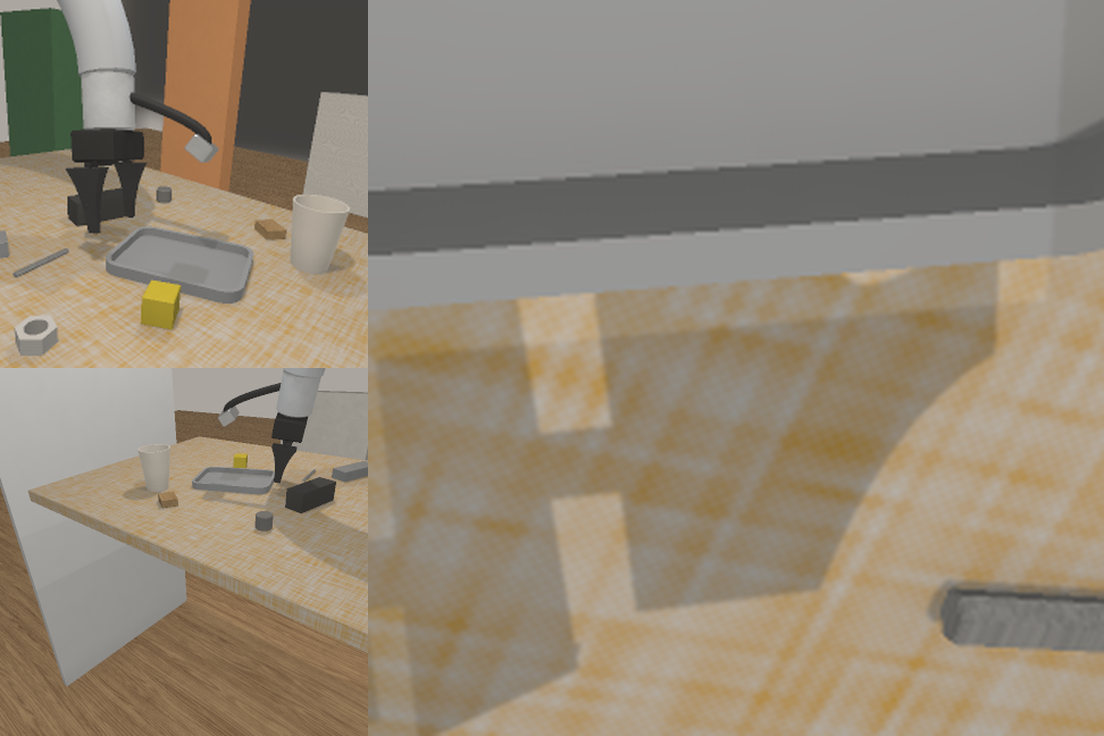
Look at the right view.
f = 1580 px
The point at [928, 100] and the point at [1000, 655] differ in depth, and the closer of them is the point at [928, 100].
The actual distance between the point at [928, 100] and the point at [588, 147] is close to 3.6 centimetres.
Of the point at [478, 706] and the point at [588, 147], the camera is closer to the point at [588, 147].
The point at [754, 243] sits 15.5 centimetres from the camera.
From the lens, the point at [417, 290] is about 15.0 centimetres away.
